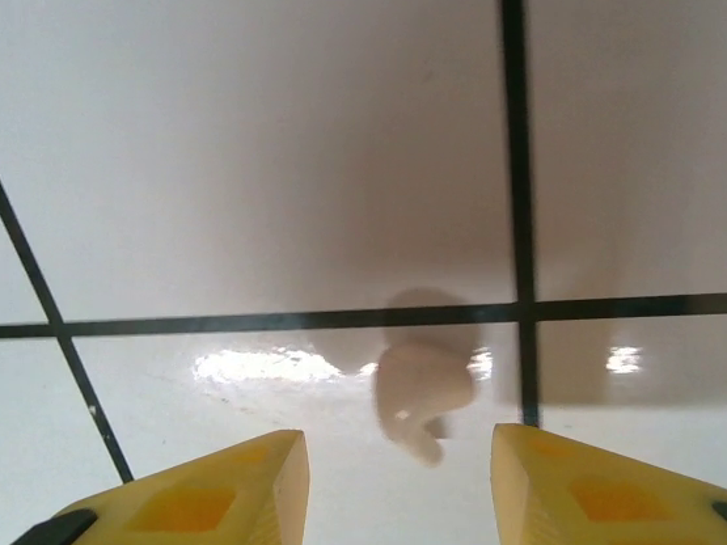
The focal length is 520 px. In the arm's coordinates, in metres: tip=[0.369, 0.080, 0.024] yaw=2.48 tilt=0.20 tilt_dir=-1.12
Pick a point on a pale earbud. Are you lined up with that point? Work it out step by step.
Pale earbud: at (418, 391)
Spot straight below the gripper: (408, 408)
Offset right in the picture ≈ 0.002 m
Offset up in the picture ≈ 0.004 m
Picture right, in the arm's axes = (cos(yaw), sin(yaw)) = (cos(2.48), sin(2.48)) = (-0.789, 0.614)
Picture up, in the arm's axes = (-sin(yaw), cos(yaw)) = (-0.614, -0.789)
Move = offset right * picture right + offset up * picture up = 0.002 * (-0.789, 0.614) + 0.004 * (-0.614, -0.789) = (-0.004, -0.002) m
New position = tip + move = (0.369, 0.080) + (-0.004, -0.002) = (0.365, 0.078) m
Distance to move = sqrt((-0.004)^2 + (-0.002)^2) = 0.004 m
Lined up (within 0.02 m)? 0.004 < 0.02, so yes
